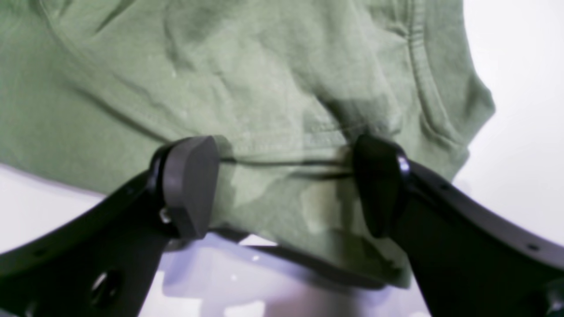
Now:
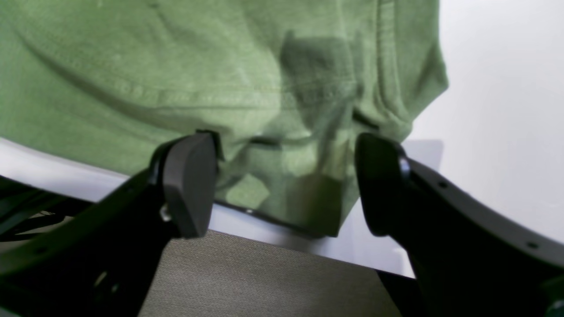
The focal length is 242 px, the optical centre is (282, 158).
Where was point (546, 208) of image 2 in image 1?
out of view
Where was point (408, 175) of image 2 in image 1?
on the gripper
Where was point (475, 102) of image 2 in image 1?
out of view
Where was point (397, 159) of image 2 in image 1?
on the gripper
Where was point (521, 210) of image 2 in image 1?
out of view
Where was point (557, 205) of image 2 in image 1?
out of view
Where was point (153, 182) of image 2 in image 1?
on the gripper
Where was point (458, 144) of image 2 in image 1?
out of view
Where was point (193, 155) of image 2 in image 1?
on the gripper
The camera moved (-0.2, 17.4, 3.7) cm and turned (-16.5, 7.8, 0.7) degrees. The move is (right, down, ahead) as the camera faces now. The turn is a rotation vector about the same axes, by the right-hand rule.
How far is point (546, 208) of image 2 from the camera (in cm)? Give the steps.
Match in image 1: out of view, so can't triangulate
Estimated depth: about 14.7 cm
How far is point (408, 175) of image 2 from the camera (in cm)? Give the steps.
Match in image 1: it moves with the camera, so can't triangulate
Estimated depth: about 7.2 cm
